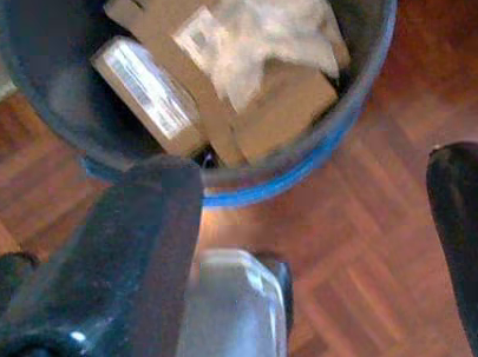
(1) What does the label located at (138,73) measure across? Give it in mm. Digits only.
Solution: 36
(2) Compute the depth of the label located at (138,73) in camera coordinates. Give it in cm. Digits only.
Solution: 45.5
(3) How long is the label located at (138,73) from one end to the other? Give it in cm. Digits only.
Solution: 10.0
